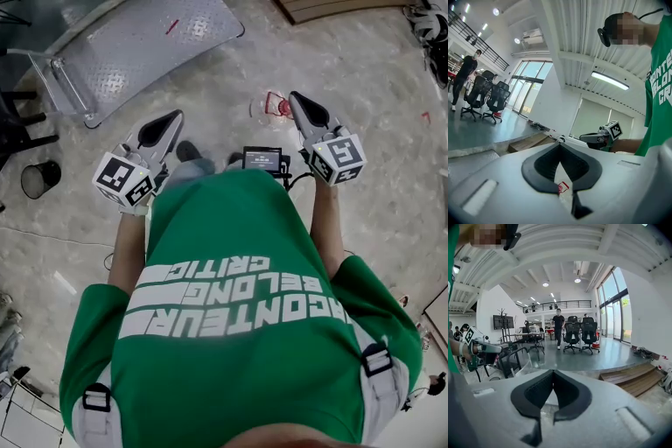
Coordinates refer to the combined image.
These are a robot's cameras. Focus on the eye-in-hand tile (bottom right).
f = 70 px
Checking: how far is the walking person near (x=558, y=326) from my camera right now? Give it in m. Just the number.
=> 2.72
I need to know: is the surface at (x=554, y=345) over 5.4 m from the camera?
=> No
What is the Euclidean distance between the surface at (x=562, y=349) and the walking person near (x=558, y=326)? Give it in m. Just the number.
=> 0.96
Depth to the surface at (x=537, y=313), please. Give it in m. Just the number.
=> 6.48
Who's closer to the camera, the surface at (x=563, y=369) or the surface at (x=562, y=349)?
=> surface at (x=563, y=369)
